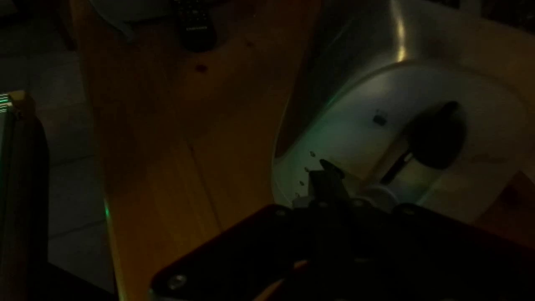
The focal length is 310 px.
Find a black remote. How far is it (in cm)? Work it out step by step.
Location: (195, 25)
Opposite edges: (179, 28), (210, 19)
Size in pixels = √((210 - 179)² + (28 - 19)²) = 32 px
True size ≈ 4.1 cm
Distance = focal length × true size / size in pixels = 310 × 4.1 / 32 = 39.7 cm
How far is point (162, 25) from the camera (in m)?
0.404
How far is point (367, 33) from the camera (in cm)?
15.8
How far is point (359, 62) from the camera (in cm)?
15.6
